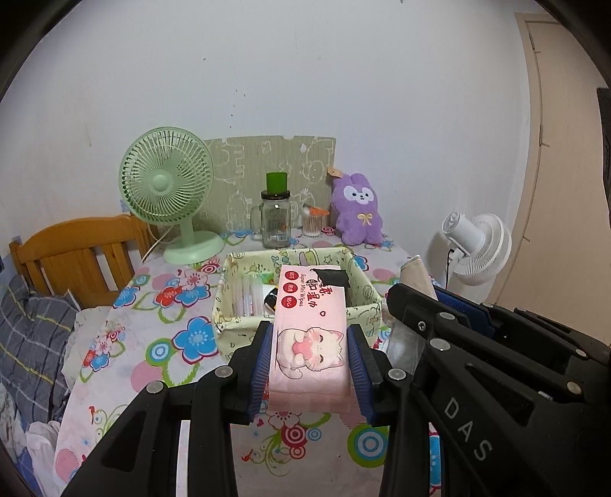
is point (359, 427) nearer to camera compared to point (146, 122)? Yes.
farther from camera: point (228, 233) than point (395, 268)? Yes.
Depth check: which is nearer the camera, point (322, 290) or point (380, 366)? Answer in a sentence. Point (380, 366) sits closer.
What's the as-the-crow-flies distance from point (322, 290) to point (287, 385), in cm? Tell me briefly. Somewhere around 5.8cm.
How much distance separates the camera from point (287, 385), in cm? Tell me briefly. Depth: 10.0cm.
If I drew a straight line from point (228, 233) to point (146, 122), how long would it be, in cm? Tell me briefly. Roughly 43.7cm in a straight line.
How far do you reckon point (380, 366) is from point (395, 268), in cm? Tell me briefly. Straight line: 47.5cm.
